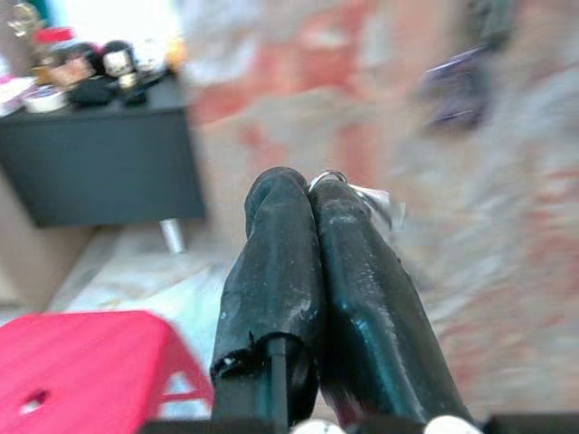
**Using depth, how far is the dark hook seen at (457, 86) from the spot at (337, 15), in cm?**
Around 9.7 cm, point to point.

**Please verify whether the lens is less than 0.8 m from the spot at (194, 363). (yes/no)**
Yes.

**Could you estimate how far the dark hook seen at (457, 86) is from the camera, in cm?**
25.1 cm or so.

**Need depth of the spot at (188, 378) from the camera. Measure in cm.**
I'd say 57.4 cm.

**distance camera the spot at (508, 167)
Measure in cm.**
Roughly 29.0 cm.

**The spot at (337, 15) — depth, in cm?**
I'd estimate 22.8 cm.

